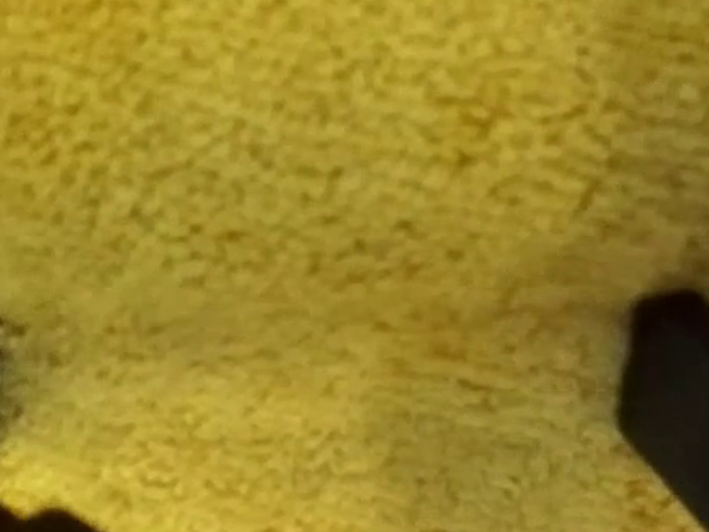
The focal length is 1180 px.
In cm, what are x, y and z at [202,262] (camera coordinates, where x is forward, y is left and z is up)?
(15.1, 1.9, 0.0)

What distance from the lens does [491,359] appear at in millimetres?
170

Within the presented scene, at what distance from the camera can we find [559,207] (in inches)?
6.16

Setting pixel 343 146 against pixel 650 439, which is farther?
pixel 650 439

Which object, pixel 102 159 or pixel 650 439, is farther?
pixel 650 439

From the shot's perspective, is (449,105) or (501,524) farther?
(501,524)

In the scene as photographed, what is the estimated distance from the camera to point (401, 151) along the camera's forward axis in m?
0.147

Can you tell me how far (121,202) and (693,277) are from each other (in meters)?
0.076

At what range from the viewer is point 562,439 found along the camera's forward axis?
0.178 m

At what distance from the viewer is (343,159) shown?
0.480 feet

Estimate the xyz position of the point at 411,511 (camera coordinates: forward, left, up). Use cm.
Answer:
(17.9, -0.7, -3.5)

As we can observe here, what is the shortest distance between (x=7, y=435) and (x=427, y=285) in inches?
2.38

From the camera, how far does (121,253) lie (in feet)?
0.487

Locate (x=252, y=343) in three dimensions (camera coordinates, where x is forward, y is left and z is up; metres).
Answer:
(0.161, 0.014, -0.010)

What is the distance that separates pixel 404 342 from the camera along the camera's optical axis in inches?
6.51

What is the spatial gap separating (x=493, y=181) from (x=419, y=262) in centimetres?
1.5

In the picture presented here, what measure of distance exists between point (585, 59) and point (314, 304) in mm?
45

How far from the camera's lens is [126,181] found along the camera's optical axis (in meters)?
0.143

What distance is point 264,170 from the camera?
0.145 meters

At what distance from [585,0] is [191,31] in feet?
0.152

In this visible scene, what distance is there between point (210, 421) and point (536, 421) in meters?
0.046
